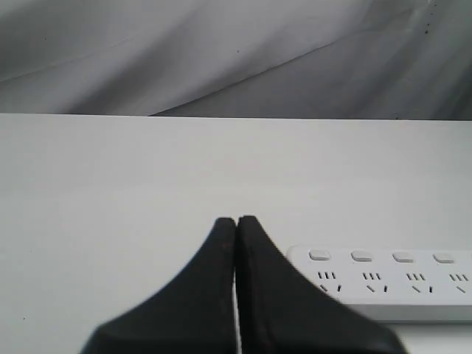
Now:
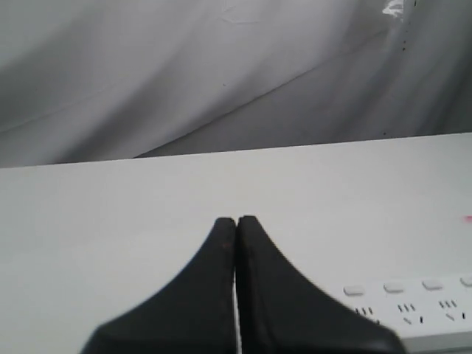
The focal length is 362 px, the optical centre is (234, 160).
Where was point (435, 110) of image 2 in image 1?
[451, 99]
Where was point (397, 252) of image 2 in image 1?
[406, 227]
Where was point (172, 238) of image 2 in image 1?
[176, 194]
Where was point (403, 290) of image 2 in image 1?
[413, 260]
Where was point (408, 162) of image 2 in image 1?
[422, 143]
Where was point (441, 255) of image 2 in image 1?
[451, 233]
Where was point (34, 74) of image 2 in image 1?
[44, 21]
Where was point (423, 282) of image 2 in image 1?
[434, 255]
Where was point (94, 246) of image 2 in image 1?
[95, 194]
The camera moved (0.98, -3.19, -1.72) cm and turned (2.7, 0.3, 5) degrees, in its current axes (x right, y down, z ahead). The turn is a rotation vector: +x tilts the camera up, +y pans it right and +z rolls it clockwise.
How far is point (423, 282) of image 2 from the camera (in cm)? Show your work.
Match in image 1: (434, 255)
Lens distortion: small
Without the rotation = (434, 255) rotated by (-2.7, -0.3, -5) degrees = (442, 255)
Disparity in y = 255 − 282 = -27 px
Pixels from centre = 255 − 160 = 95 px
Depth = (focal length × move down − pixels from centre × move ahead) ÷ disparity = (362 × (-3.19) − 95 × (-1.72)) ÷ (-27) = (-1154.78 − (-163.4)) ÷ (-27) = -991.38 ÷ (-27) = 36.7 cm
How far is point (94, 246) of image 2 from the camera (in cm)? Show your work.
Match in image 1: (95, 194)
Lens distortion: small
Without the rotation = (95, 194) rotated by (-2.7, -0.3, -5) degrees = (96, 224)
Disparity in y = 224 − 246 = -22 px
Pixels from centre = 224 − 160 = 64 px
Depth = (focal length × move down − pixels from centre × move ahead) ÷ disparity = (362 × (-3.19) − 64 × (-1.72)) ÷ (-22) = (-1154.78 − (-110.08)) ÷ (-22) = -1044.7 ÷ (-22) = 47.5 cm
